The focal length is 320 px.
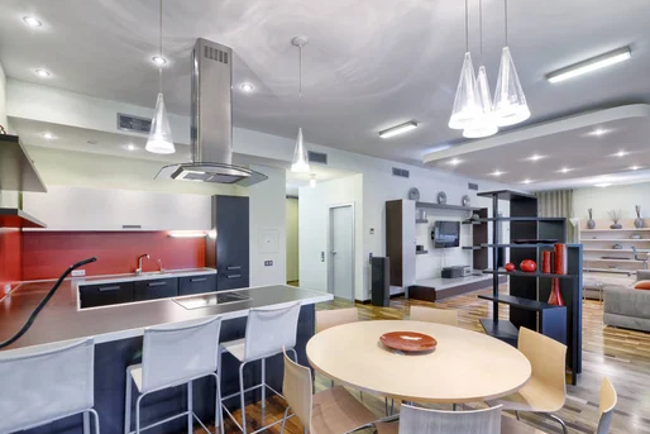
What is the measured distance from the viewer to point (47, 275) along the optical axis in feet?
12.2

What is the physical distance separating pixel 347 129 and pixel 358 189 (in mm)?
1834

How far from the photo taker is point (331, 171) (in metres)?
6.30

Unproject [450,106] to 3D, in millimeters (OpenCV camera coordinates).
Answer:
(1545, -1359, 4161)

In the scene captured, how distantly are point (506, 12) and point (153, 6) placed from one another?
8.22 feet

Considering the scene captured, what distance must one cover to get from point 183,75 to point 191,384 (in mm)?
2807

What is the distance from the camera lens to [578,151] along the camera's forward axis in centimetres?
533

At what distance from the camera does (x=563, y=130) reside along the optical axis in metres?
4.30

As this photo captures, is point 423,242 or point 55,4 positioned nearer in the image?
point 55,4

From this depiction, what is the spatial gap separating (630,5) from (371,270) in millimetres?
4927

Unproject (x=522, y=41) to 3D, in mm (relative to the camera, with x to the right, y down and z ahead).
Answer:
(1624, -1449, 2835)

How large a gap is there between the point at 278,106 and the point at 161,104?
5.55ft

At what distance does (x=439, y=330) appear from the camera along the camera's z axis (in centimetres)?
233

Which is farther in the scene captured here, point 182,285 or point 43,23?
point 182,285

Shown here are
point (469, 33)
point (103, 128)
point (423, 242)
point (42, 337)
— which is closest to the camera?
point (42, 337)

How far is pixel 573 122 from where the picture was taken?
13.9 feet

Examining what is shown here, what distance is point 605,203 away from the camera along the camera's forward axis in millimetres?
10524

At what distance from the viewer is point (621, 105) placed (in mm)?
4246

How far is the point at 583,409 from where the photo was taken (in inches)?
109

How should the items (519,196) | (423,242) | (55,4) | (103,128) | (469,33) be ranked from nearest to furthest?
(55,4)
(469,33)
(103,128)
(519,196)
(423,242)

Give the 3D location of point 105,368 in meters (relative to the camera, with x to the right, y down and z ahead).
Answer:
(-1.44, 1.00, 1.96)

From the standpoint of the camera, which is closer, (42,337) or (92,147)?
(42,337)

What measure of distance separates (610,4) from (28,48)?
444 cm
